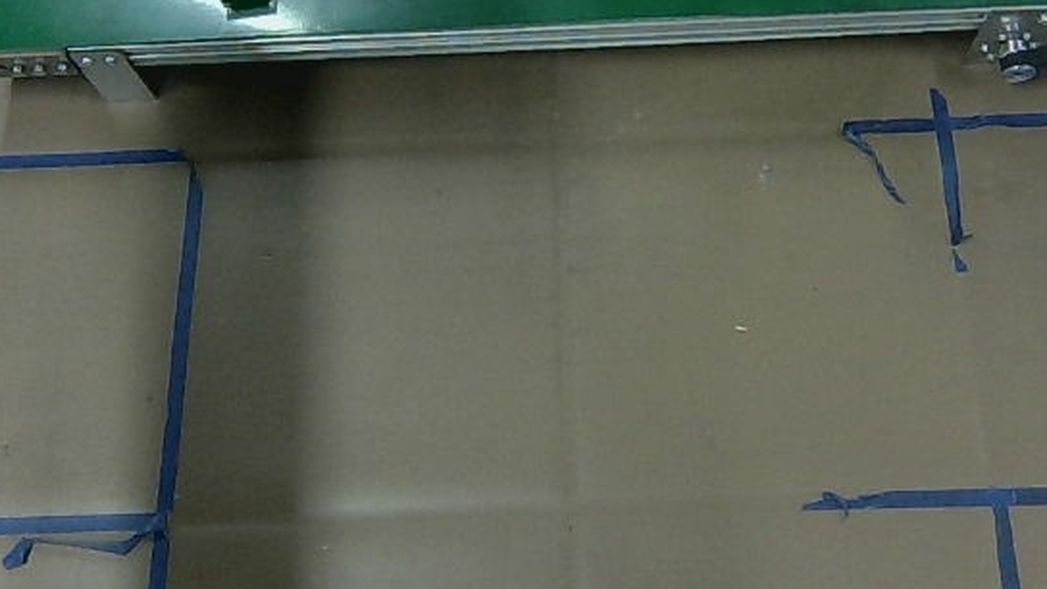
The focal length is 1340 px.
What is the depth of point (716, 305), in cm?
83.3
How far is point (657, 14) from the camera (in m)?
0.84
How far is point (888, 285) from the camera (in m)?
0.83
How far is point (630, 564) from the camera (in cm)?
77.2
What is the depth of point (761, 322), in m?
0.83
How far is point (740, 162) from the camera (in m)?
0.87
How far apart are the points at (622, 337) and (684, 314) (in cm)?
4.1
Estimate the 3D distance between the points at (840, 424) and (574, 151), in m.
0.24
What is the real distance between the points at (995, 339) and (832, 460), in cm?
12.6
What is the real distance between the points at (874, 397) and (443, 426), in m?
0.26
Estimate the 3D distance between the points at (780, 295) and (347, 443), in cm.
28.0
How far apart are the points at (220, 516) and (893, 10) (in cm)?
51.3
